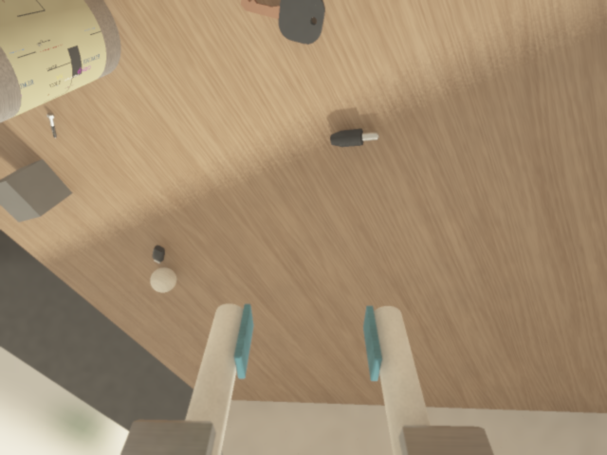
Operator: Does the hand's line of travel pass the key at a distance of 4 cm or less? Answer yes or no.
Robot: No.
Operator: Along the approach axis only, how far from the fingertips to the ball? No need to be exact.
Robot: 19 cm.
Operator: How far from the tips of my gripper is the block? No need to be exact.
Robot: 34 cm.
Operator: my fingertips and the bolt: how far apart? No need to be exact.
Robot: 31 cm.
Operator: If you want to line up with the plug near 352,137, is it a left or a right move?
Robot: Right.
